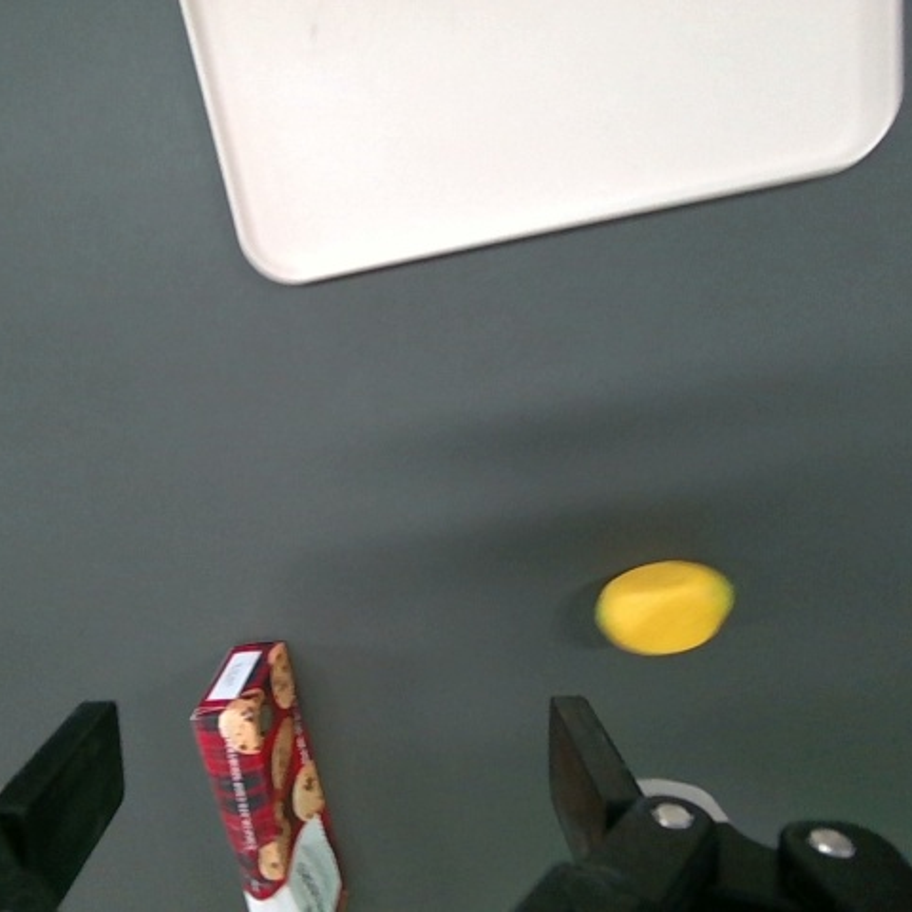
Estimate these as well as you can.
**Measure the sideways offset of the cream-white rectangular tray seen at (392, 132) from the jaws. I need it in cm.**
Right 1.9 centimeters

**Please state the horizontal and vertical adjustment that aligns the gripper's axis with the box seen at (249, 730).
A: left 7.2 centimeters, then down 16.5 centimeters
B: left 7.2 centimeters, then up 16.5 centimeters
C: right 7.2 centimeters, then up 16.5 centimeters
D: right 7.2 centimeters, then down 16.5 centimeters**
A

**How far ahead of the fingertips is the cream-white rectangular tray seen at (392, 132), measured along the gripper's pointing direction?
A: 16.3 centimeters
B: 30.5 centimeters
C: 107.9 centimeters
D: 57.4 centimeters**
B

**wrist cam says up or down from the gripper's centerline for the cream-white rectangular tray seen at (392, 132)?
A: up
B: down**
A

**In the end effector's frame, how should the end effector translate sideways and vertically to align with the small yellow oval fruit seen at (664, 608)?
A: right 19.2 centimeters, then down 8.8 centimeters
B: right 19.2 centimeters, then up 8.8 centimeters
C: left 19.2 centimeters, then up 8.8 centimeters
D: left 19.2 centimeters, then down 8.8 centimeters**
A

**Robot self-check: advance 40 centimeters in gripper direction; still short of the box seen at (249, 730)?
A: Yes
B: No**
B

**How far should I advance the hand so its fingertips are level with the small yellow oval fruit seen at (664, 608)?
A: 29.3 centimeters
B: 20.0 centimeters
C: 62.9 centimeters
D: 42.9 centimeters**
A

